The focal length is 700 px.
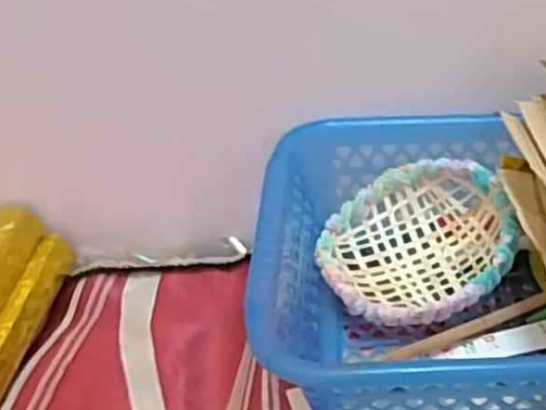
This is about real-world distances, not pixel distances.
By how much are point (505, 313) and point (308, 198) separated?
152 mm

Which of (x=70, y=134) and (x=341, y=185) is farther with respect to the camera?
(x=70, y=134)

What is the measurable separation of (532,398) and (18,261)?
34.0 cm

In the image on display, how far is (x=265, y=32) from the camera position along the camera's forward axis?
0.736 meters

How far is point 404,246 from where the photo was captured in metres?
0.471

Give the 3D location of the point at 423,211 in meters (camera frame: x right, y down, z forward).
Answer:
(0.105, 0.004, 0.478)

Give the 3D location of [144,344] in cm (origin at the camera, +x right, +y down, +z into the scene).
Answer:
(-8.1, 9.0, 46.3)

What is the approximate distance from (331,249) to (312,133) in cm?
8.1

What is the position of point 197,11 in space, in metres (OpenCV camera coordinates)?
(-0.070, -0.189, 0.726)

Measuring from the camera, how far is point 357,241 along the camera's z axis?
473mm

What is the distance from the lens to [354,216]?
0.478m

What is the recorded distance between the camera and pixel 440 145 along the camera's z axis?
47.9 centimetres

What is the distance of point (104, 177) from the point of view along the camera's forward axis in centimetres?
63.0

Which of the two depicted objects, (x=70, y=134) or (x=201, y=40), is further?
(x=201, y=40)

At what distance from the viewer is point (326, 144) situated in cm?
48.3

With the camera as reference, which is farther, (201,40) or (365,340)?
(201,40)

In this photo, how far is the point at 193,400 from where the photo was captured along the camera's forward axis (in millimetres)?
425

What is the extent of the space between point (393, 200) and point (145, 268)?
0.183 meters

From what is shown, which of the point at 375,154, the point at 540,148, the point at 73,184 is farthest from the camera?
the point at 73,184

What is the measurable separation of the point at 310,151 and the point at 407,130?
0.228 feet

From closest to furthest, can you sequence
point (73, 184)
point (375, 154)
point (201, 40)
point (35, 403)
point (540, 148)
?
point (540, 148)
point (35, 403)
point (375, 154)
point (73, 184)
point (201, 40)

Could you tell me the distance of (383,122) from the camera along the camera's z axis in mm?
479

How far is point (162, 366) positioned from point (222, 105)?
0.325m
